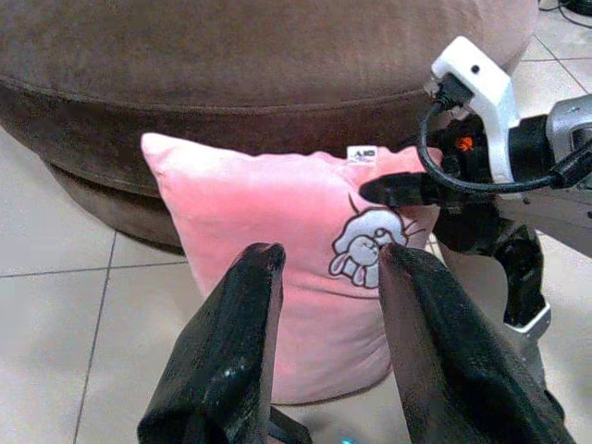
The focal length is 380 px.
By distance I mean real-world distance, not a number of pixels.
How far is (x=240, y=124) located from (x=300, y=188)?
0.356ft

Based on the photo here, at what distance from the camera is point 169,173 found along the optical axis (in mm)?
321

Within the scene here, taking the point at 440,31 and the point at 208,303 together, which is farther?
the point at 440,31

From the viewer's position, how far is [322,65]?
338 mm

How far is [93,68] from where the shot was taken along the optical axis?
0.34 metres

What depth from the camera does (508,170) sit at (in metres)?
0.25

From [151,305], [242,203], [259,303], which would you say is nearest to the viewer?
[259,303]

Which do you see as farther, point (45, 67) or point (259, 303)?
point (45, 67)

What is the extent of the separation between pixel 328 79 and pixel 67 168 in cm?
37.6

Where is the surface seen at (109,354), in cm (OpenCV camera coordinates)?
(-28.6, 19.8, 56.2)

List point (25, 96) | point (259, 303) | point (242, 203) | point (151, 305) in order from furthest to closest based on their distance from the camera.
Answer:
1. point (151, 305)
2. point (25, 96)
3. point (242, 203)
4. point (259, 303)

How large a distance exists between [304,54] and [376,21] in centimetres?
7.8

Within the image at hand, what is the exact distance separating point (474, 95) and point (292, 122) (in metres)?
0.17

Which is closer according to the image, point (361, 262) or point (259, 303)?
point (259, 303)

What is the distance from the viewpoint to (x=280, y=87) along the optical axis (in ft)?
1.11

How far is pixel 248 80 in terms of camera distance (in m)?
0.34

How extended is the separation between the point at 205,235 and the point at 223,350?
0.29 meters

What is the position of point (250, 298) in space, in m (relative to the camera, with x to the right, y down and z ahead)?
(-0.009, 0.014, 0.070)

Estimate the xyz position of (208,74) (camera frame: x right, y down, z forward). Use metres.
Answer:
(-0.082, -0.132, 0.333)

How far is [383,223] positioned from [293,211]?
74 millimetres

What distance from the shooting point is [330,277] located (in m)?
0.34

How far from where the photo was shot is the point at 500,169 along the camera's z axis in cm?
25.4

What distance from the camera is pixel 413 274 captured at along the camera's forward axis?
79 millimetres
